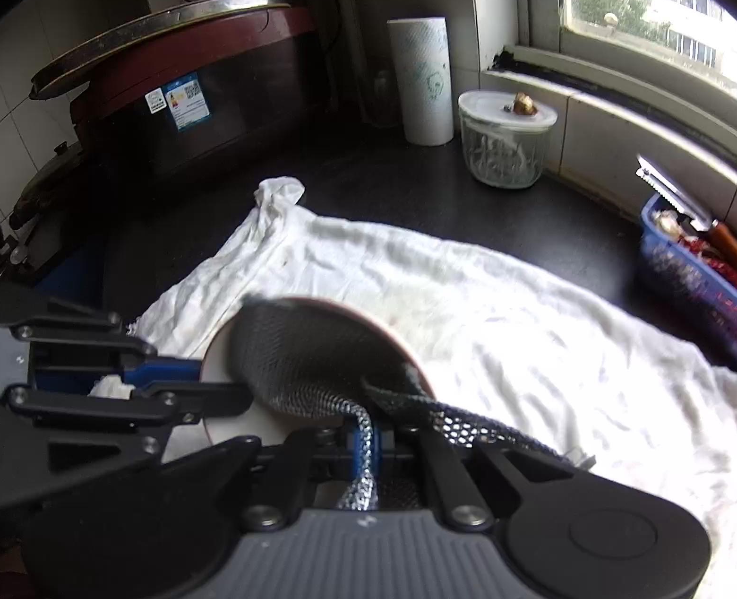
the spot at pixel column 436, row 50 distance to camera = 34.7 centimeters
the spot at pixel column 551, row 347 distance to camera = 20.9 centimeters
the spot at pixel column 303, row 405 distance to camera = 13.4 centimeters
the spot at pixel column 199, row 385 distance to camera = 13.4 centimeters
